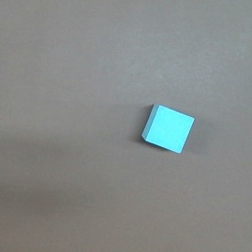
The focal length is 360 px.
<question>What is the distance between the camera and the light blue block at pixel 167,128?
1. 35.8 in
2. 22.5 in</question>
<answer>2</answer>
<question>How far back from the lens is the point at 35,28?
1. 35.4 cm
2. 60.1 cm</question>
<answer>2</answer>
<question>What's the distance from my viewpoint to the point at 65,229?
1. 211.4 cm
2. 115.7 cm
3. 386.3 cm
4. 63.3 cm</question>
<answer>4</answer>
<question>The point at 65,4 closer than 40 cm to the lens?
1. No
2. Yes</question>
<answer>1</answer>
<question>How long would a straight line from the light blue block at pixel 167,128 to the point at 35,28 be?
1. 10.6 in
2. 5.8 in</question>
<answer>1</answer>
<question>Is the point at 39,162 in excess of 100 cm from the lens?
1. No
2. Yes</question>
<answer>1</answer>
